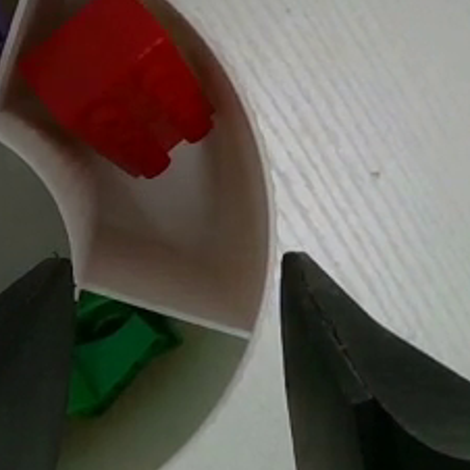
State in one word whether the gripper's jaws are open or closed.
Open

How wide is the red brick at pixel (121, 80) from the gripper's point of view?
31 mm

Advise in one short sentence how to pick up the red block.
Grip it firmly by two opposite sides and lift it straight up, clear of the compartment walls.

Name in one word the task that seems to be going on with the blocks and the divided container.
Sorting

